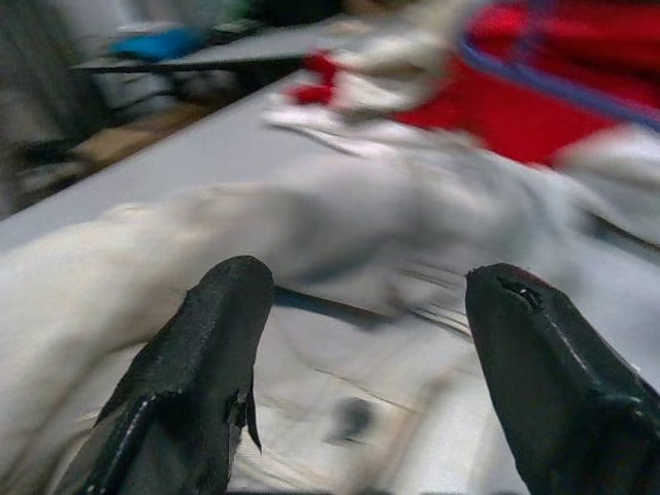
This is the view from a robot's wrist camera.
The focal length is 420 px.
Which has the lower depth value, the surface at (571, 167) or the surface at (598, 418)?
The surface at (598, 418) is in front.
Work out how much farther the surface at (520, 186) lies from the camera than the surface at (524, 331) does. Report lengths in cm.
Looks like 16.0 centimeters.
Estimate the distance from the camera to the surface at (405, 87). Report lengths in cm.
Roughly 45.5 centimeters.
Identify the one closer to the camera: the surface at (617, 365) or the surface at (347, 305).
The surface at (617, 365) is closest.
